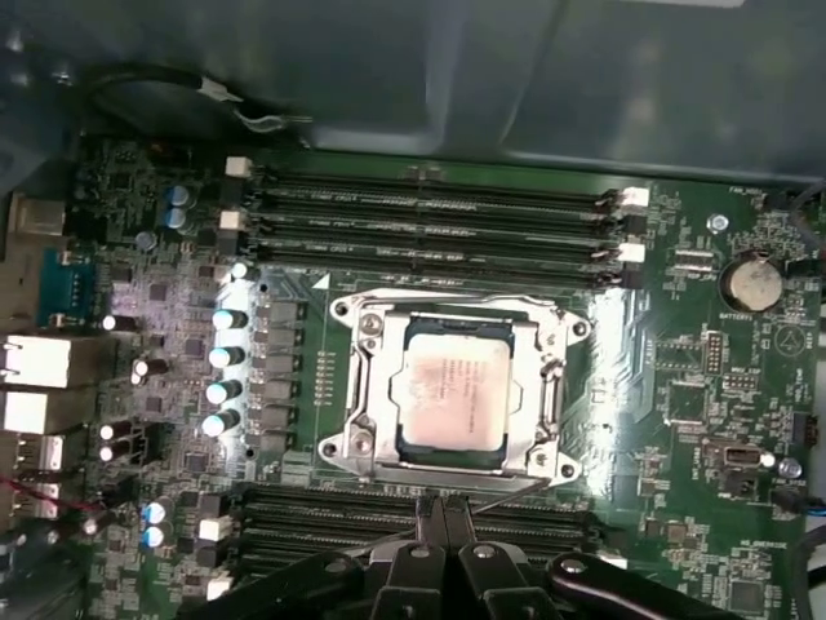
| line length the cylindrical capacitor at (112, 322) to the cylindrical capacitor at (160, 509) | 7.5 cm |
